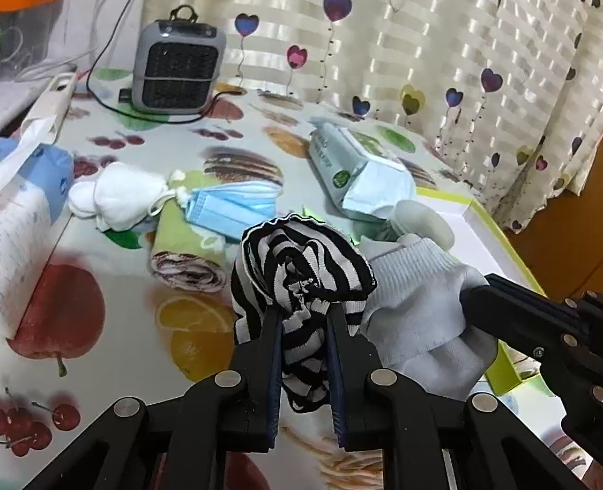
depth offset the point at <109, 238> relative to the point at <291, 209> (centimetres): -11
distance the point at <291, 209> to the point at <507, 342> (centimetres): 26
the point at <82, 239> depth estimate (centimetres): 23
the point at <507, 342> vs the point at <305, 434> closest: point at <507, 342>
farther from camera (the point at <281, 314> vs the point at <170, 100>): point at <170, 100>
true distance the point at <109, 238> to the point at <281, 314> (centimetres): 20
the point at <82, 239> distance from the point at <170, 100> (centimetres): 25
